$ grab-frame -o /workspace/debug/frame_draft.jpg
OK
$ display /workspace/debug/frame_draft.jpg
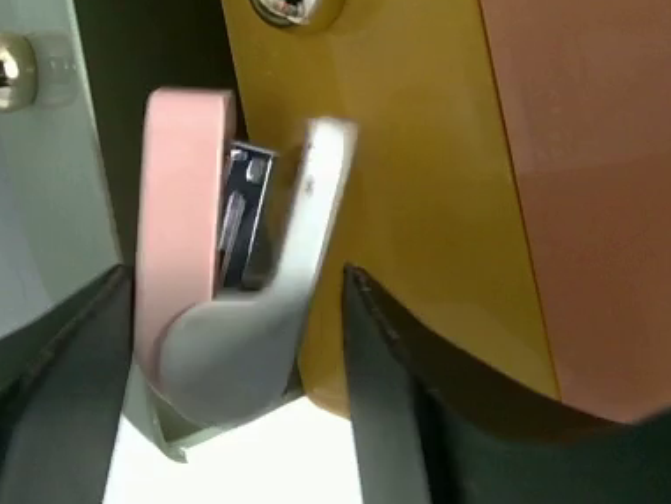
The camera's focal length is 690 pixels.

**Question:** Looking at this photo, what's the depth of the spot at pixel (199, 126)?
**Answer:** 131 mm

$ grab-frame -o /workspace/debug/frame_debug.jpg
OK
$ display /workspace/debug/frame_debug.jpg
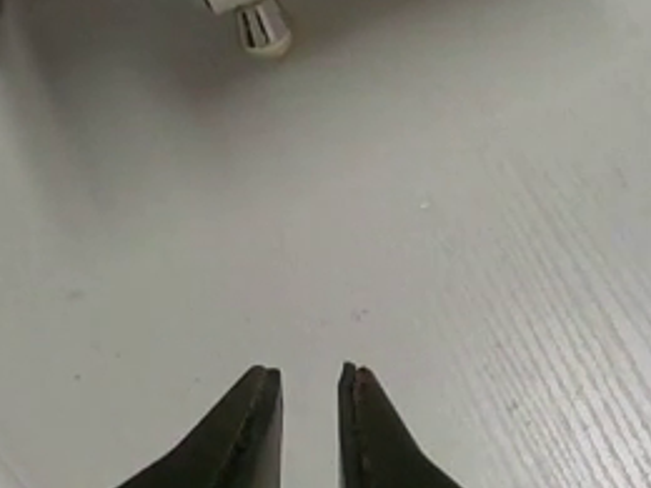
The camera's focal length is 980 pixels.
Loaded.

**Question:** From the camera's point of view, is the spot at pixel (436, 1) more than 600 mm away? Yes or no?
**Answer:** No

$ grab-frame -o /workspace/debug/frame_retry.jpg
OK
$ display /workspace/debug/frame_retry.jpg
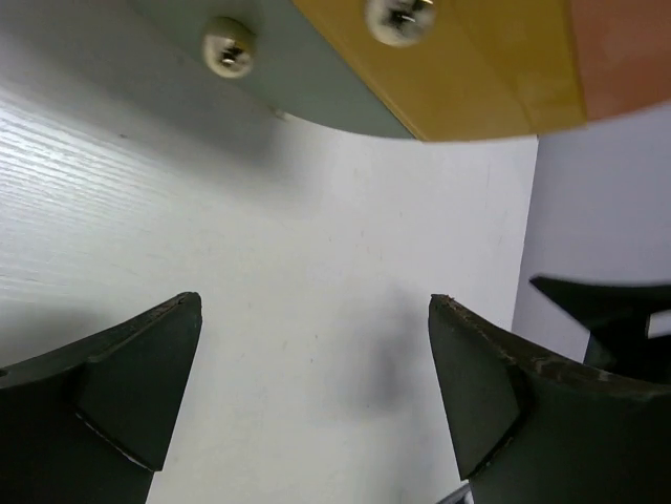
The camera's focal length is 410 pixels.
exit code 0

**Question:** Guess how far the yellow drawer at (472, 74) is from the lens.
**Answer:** 153 mm

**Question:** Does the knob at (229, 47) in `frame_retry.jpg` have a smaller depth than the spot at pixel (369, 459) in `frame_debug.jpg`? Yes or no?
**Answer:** No

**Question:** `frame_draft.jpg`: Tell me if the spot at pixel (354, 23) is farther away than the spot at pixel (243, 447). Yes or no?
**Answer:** No

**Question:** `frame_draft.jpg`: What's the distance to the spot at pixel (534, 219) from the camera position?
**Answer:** 136 mm

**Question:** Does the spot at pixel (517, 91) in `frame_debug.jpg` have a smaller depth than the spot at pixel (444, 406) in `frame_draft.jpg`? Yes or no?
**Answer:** No

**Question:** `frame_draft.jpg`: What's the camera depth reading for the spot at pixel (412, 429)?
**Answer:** 84 mm

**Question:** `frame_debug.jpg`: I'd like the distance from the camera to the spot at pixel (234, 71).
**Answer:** 449 mm

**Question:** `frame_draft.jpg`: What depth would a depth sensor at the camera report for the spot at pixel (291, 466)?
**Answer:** 316 mm

